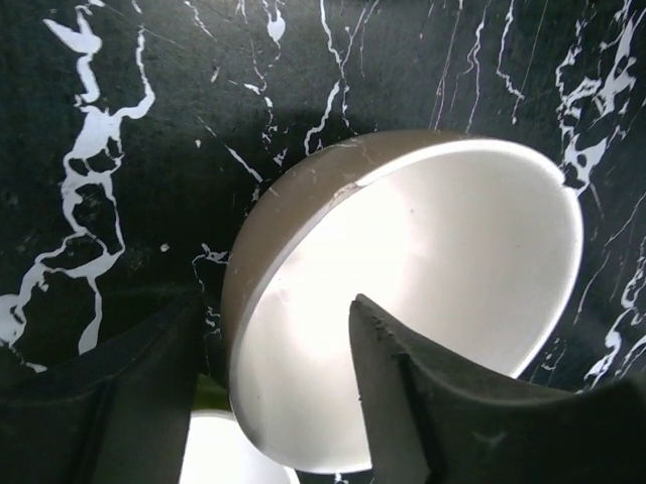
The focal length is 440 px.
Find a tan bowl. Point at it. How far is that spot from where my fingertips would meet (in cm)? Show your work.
Where the fingertips would meet: at (274, 298), depth ≈ 14.9 cm
Tan bowl: at (424, 219), depth ≈ 17.0 cm
Forward = object depth − fingertip depth = 17.0 − 14.9 = 2.1 cm
Right of the fingertips ≈ 5.8 cm
Down from the fingertips ≈ -2.8 cm
Distance = √(forward² + right² + down²) = √(2.1² + 5.8² + (-2.8)²) = 6.8 cm
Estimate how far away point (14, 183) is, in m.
0.128
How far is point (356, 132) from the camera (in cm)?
16.0
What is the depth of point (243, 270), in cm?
11.0
